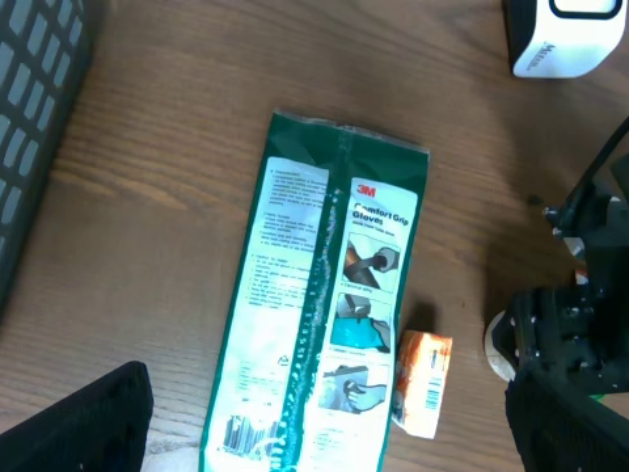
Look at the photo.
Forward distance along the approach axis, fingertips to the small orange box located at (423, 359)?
Approximately 17.7 centimetres
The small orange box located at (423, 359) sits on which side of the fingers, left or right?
Right
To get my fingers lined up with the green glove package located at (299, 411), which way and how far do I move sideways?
Left: 2.0 centimetres
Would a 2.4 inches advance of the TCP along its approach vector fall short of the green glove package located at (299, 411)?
Yes
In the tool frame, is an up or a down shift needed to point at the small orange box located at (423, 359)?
Down
